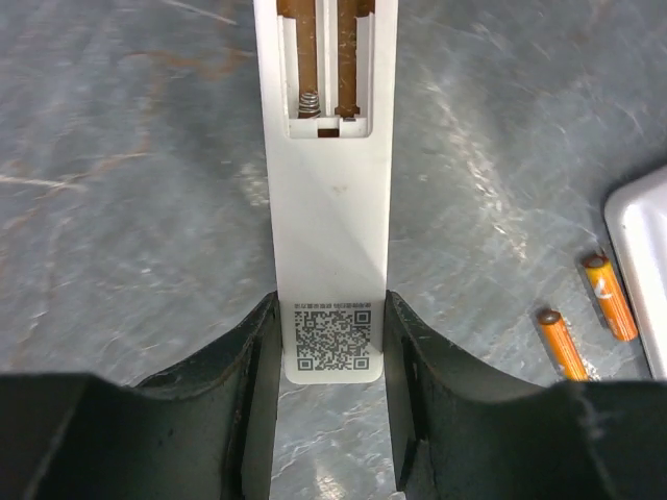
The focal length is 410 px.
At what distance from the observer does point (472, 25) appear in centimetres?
14.9

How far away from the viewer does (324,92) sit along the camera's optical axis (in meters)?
0.110

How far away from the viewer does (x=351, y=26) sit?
0.106 m

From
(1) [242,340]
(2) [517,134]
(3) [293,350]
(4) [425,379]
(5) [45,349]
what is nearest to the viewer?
(4) [425,379]

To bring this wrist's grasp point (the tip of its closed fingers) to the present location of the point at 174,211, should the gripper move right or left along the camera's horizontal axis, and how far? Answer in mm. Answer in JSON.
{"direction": "left", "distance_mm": 66}

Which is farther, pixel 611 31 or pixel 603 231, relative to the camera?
pixel 603 231

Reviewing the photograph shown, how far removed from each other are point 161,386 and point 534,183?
158mm

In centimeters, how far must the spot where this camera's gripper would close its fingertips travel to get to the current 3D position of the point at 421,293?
5.3

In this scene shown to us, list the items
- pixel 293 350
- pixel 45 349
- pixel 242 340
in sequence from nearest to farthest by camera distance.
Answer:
pixel 242 340
pixel 293 350
pixel 45 349

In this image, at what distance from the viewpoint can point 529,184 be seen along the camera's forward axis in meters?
0.170

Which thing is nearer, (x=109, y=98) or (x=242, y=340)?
(x=242, y=340)

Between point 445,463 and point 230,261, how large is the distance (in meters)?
0.134

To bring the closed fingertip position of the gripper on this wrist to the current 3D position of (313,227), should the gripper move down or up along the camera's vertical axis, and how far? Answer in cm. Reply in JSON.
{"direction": "up", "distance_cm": 2.6}

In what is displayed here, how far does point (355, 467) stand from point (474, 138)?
0.582 ft

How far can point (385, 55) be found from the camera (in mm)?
104

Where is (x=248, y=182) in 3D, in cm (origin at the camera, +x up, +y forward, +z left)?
(2.8, 16.6, 3.7)

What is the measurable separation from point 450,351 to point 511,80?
115 mm

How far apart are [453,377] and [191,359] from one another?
55 mm

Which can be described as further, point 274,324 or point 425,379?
point 274,324

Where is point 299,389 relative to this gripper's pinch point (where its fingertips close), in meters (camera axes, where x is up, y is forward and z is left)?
(-0.049, 0.052, 0.017)

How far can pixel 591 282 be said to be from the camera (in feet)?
0.594

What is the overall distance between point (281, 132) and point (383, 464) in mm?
187

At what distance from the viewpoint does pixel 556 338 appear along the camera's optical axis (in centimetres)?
18.5

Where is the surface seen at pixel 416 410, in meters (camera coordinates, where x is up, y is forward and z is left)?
(-0.032, 0.081, -0.015)

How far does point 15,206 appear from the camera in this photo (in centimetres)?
16.6

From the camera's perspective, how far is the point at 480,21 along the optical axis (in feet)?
0.487

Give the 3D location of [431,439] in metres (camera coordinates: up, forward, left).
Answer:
(-0.032, 0.069, -0.016)
